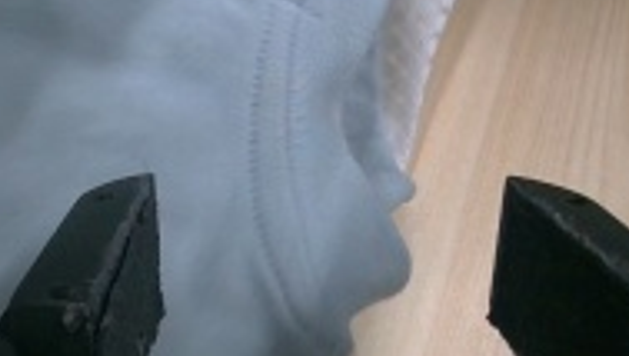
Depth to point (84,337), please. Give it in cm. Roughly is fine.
7
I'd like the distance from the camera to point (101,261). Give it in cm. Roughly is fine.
8
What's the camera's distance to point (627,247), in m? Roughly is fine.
0.08
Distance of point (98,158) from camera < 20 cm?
yep
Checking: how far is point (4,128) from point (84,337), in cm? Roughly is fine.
10
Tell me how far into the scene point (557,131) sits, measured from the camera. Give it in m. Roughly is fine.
0.20
